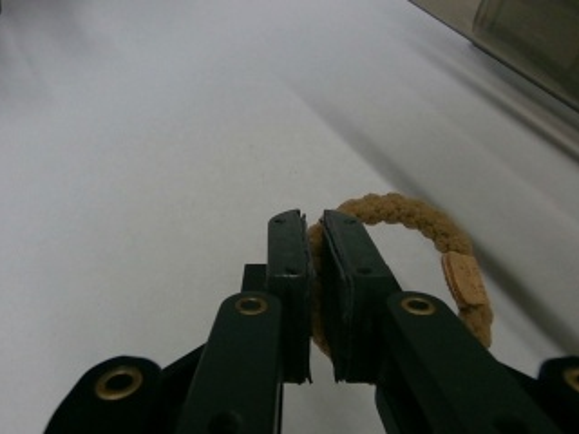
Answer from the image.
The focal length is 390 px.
**Which object has the greater depth, pixel <409, 396> or pixel <572, 181>?**
pixel <572, 181>

**Which object has the greater depth, pixel <473, 64> or pixel <44, 273>?**
pixel <473, 64>

**Which object has the greater depth, pixel <335, 415> or pixel <165, 111>?**
pixel <165, 111>

**Pixel <190, 96>: more than 300 mm from the lens or not? Yes or no?**
no

